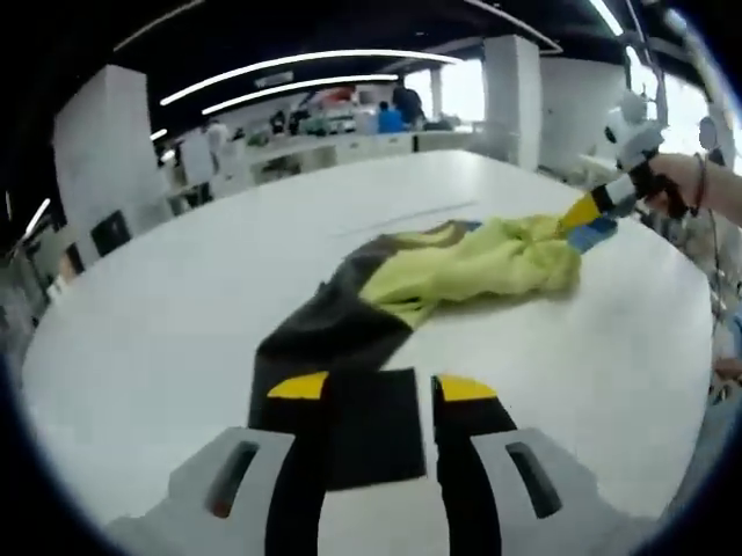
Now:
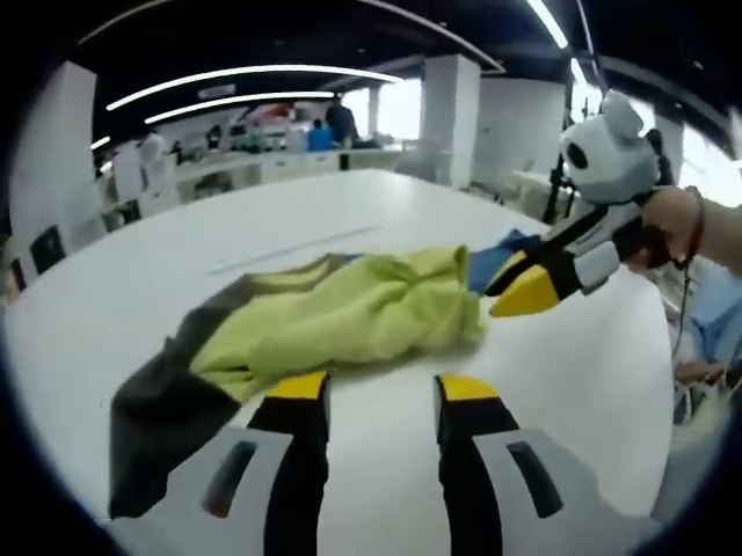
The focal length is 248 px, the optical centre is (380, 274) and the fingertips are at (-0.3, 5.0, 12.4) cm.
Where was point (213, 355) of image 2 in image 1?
[386, 290]
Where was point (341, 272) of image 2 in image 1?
[479, 231]
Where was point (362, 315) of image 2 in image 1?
[504, 260]
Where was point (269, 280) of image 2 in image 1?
[411, 238]
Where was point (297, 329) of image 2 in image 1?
[459, 267]
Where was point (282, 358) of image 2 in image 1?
[451, 289]
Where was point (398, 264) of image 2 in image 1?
[520, 228]
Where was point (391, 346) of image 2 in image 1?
[523, 285]
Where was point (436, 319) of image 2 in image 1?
[551, 268]
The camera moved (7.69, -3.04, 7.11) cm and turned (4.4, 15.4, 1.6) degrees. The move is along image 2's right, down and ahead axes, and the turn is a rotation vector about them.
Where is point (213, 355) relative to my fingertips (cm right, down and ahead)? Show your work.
Same point in image 1: (386, 290)
Lens distortion: too large to triangulate
Depth ≈ 16.6 cm
Right of the camera ≈ -14.0 cm
Down from the camera ≈ 6.8 cm
Offset = (right, down, depth) − fingertips = (-14.0, 6.8, 16.6) − (-0.3, 5.0, 12.4) = (-13.7, 1.8, 4.2) cm
Would the fingertips close on that exact spot? no
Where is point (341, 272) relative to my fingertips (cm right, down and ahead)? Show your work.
Same point in image 1: (479, 231)
Lens distortion: too large to triangulate
Depth ≈ 22.5 cm
Right of the camera = (x − centre x) × depth / focal length = (341 − 380) × 22.5 / 248 = -3.5 cm
Down from the camera = (y − centre y) × depth / focal length = (272 − 274) × 22.5 / 248 = -0.2 cm
Offset = (right, down, depth) − fingertips = (-3.5, -0.2, 22.5) − (-0.3, 5.0, 12.4) = (-3.2, -5.2, 10.1) cm
Would the fingertips close on that exact spot? no
